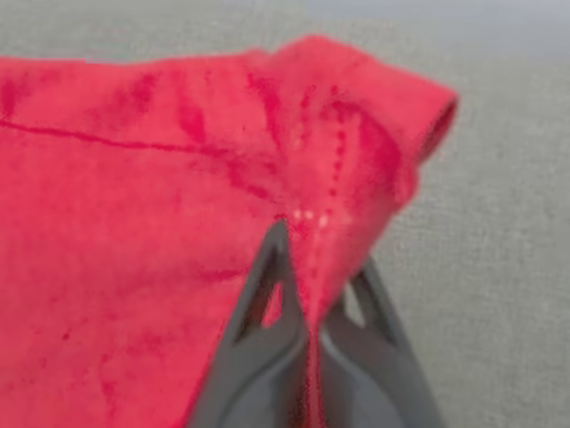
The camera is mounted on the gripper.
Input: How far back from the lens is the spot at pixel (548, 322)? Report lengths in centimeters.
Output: 28.8 cm from the camera.
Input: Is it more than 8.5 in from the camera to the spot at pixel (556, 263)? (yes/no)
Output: yes
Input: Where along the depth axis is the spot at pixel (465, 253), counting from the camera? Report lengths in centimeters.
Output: Roughly 30.5 cm from the viewpoint.
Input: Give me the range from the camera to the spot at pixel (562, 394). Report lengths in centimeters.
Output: 27.2 cm.
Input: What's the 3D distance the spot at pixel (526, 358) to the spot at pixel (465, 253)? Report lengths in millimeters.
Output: Estimated: 53 mm.
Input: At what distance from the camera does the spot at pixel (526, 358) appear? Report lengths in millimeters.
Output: Looks like 280 mm.
